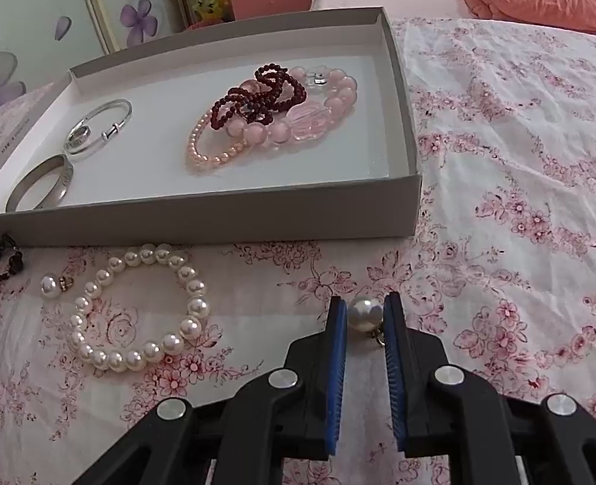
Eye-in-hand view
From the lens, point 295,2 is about 159.6 centimetres away.
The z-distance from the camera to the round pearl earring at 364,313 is 12.3 centimetres.
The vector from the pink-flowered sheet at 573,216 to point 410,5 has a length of 129.6 centimetres.
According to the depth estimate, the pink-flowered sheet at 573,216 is 13.6 centimetres from the camera.
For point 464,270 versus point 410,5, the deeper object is point 410,5.
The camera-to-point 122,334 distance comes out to 14.7 centimetres.
